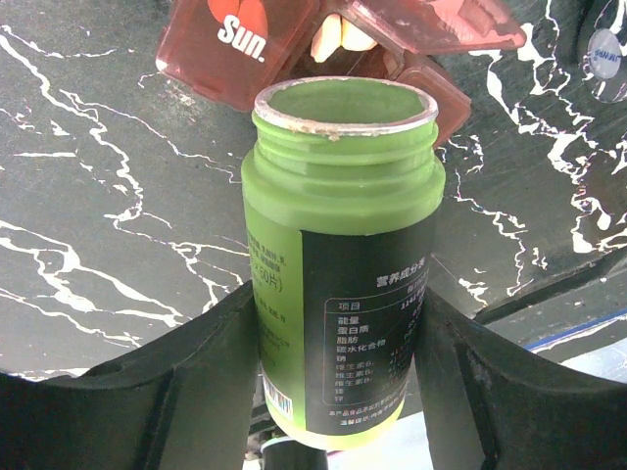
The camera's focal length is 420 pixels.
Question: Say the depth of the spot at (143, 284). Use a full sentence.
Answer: In camera coordinates, the spot at (143, 284) has a depth of 21.7 centimetres.

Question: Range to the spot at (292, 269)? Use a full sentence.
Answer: The spot at (292, 269) lies at roughly 9.7 centimetres from the camera.

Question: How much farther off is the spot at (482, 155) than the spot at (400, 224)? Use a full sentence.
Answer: Along the optical axis, the spot at (482, 155) is offset behind the spot at (400, 224) by 8.2 centimetres.

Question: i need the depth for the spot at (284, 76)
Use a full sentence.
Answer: Seen from the camera, the spot at (284, 76) lies at a depth of 11.5 centimetres.

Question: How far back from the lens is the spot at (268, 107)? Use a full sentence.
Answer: From the lens, the spot at (268, 107) is about 8.9 centimetres away.

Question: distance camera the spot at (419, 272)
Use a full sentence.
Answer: The camera is separated from the spot at (419, 272) by 10.4 centimetres.

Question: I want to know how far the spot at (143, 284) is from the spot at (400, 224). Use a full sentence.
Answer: The spot at (143, 284) and the spot at (400, 224) are 16.6 centimetres apart.

